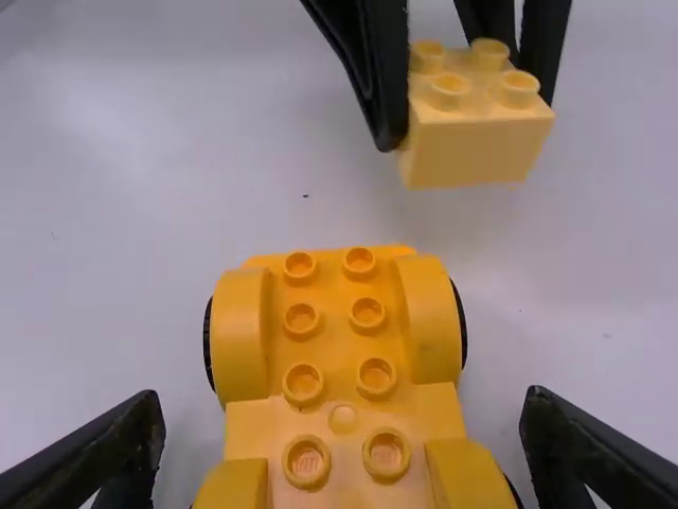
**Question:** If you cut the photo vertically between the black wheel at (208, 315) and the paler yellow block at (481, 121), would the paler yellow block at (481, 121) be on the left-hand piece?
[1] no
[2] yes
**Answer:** 1

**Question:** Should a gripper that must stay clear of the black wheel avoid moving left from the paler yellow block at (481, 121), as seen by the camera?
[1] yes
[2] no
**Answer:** 1

